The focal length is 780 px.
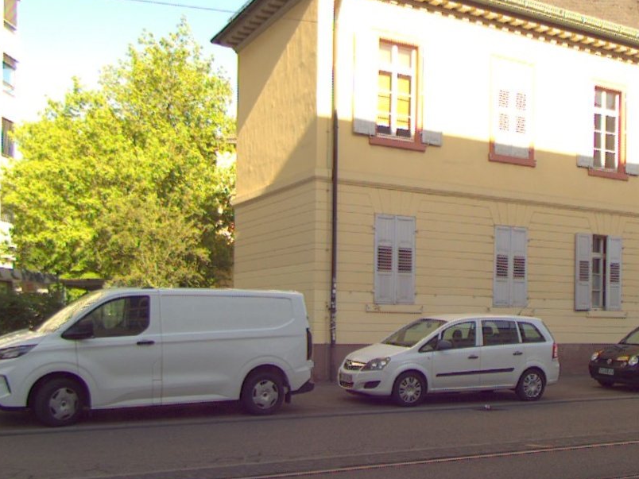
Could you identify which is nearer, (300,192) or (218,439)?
(218,439)

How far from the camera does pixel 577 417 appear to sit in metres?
11.3

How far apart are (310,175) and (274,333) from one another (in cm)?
596

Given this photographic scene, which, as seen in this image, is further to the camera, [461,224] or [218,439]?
[461,224]

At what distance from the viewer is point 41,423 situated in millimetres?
10724

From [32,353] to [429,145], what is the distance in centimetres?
1114

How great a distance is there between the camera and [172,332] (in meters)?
11.9

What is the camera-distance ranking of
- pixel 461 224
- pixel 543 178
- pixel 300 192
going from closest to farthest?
pixel 300 192
pixel 461 224
pixel 543 178

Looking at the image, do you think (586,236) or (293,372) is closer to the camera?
(293,372)

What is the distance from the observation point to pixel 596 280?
854 inches

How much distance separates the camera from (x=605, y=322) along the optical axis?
21.5 metres

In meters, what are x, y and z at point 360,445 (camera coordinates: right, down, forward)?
(0.45, 2.18, 8.47)

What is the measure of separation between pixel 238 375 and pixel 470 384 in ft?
18.9

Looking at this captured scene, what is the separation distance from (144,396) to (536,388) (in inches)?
310

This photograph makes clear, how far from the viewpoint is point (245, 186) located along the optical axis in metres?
21.2

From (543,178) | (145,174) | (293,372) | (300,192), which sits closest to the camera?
(293,372)

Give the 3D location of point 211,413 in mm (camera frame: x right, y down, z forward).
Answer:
(-1641, 2550, 11908)

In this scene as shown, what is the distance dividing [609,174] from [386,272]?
7.91 metres

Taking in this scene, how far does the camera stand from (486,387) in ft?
51.0

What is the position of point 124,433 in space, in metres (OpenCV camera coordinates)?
(-2.40, 2.32, 9.74)

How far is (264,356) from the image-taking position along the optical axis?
12701 mm

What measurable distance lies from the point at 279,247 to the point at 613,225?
9.67m

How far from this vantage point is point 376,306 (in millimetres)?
18231
